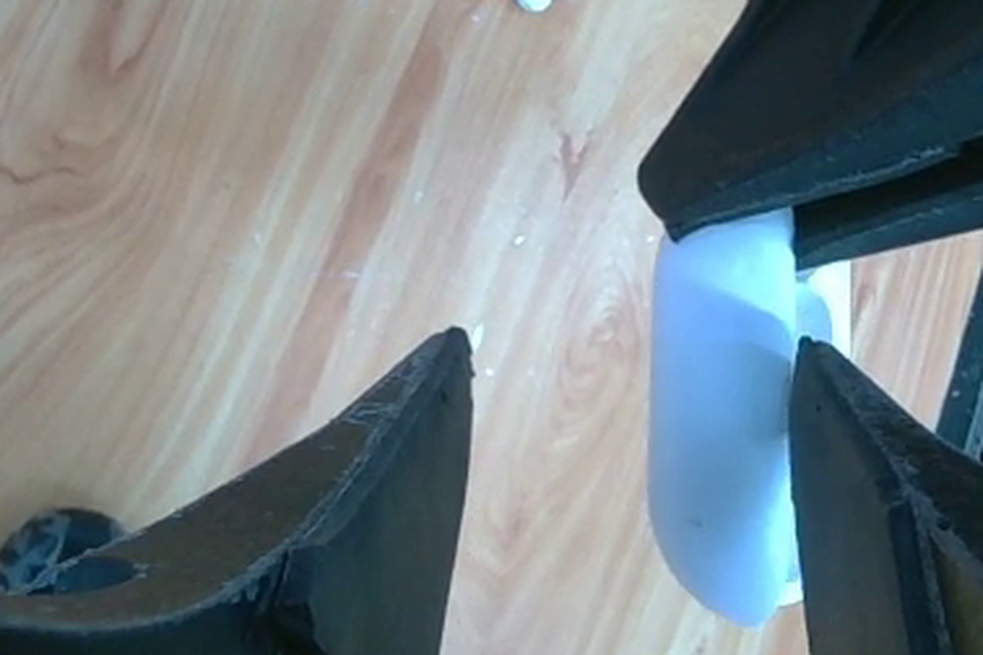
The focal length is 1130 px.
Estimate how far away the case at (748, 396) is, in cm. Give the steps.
Actual size ≈ 5.7 cm
Edge pixels: (743, 627), (752, 217)
Apparent size = √((752 − 743)² + (627 − 217)²) = 410 px
Distance from the camera = focal length × actual size ÷ apparent size = 1130 × 5.7 ÷ 410 = 15.7 cm
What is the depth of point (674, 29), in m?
0.45
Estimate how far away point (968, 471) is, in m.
0.10
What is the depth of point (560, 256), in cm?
42.1
